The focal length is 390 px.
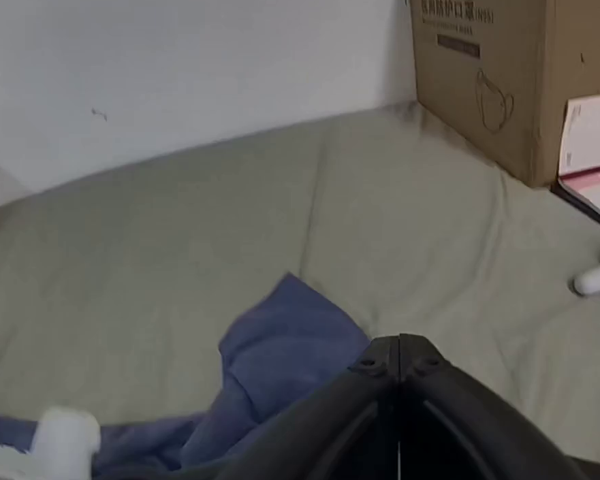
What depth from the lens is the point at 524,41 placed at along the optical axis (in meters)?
0.47

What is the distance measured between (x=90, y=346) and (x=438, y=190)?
589 mm

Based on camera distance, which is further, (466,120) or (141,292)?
(466,120)

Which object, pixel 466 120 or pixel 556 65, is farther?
pixel 466 120

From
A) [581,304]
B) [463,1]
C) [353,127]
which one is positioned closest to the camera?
[581,304]

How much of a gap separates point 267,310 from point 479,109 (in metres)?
0.57

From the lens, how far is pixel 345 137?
0.90 metres

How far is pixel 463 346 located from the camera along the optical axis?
367 millimetres

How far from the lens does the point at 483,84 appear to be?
0.64 meters

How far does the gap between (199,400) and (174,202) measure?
0.49 m

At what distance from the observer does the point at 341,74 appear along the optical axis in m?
1.00

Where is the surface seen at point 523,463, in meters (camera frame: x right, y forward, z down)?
(0.036, 0.054, 0.041)

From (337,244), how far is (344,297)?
11.0 cm

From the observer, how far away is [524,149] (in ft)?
1.86

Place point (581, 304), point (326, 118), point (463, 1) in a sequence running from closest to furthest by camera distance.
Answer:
point (581, 304), point (463, 1), point (326, 118)

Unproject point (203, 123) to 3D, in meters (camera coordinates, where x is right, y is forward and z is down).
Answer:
(-0.280, 1.045, -0.314)

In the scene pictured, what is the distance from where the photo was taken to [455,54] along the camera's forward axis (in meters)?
0.72

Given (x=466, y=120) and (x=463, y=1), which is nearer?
(x=463, y=1)

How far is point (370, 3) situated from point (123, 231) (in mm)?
830

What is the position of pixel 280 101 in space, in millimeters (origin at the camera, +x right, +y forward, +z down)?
(-65, 1032, -380)

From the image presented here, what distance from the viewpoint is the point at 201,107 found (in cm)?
102.0

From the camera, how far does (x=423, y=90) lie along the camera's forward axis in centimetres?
98.3

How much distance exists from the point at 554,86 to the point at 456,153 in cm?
27.2
